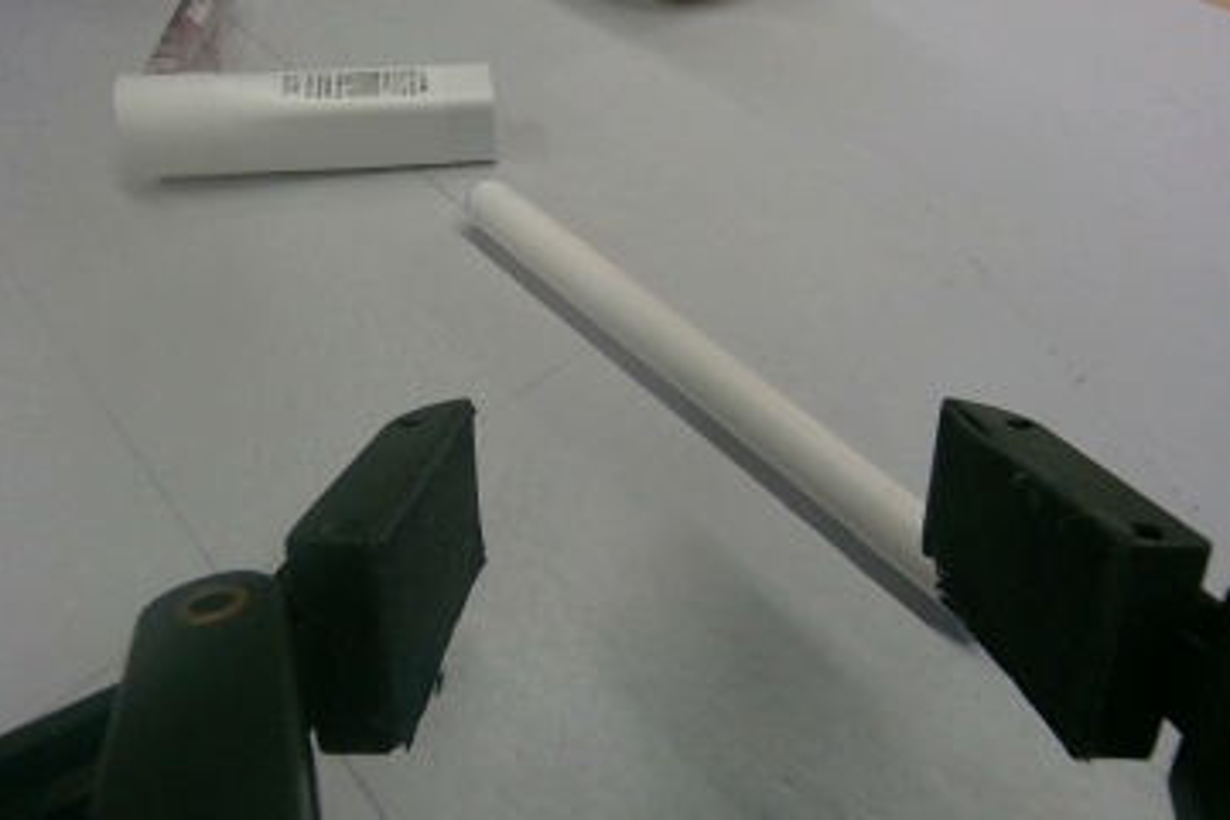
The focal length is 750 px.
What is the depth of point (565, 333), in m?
0.169
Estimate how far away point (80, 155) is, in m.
0.195
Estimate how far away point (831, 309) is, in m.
0.179
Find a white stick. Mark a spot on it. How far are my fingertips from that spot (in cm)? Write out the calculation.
Where the fingertips would meet: pixel (696, 452), depth ≈ 11.2 cm
White stick: pixel (685, 360), depth ≈ 15.5 cm
Ahead = object depth - fingertip depth = 15.5 - 11.2 = 4.3 cm
Right of the fingertips ≈ 0.1 cm
Down from the fingertips ≈ -1.7 cm
Straight-line distance = √(ahead² + right² + down²) = √(4.3² + 0.1² + (-1.7)²) = 4.6 cm
